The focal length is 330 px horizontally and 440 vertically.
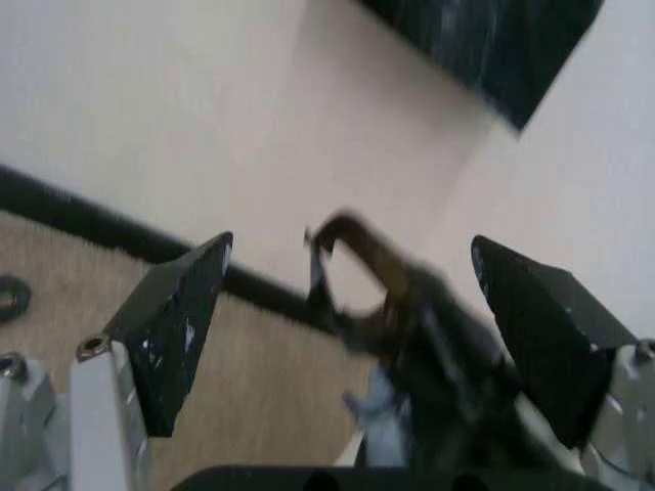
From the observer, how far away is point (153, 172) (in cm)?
46.6

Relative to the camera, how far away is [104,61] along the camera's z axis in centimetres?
39.2

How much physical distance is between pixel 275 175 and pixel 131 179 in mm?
204

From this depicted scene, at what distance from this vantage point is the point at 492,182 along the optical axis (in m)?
0.54

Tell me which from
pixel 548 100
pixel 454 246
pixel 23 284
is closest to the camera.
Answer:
pixel 23 284

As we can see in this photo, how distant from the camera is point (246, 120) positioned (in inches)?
17.76

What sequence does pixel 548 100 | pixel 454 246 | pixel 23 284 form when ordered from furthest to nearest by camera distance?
pixel 454 246, pixel 548 100, pixel 23 284

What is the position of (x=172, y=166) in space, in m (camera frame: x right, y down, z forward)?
(-0.217, -0.086, 0.466)

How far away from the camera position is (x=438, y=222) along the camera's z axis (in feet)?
1.87

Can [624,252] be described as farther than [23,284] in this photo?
Yes

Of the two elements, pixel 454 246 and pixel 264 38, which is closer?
pixel 264 38

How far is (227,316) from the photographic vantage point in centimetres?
55.6

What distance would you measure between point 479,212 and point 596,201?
0.742 ft

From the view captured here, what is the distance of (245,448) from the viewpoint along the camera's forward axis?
447mm

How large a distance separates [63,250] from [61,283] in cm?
4.7

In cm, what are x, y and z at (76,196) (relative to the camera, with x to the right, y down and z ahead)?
(-35.4, -5.4, 46.4)

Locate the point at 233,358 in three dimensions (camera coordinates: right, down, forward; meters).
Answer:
(-0.144, 0.132, 0.519)

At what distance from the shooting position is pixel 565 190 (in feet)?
1.87

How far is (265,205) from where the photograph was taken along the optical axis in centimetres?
51.6

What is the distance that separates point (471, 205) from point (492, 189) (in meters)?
0.04

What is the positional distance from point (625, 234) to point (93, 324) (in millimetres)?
930

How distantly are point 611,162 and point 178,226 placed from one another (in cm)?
72.0
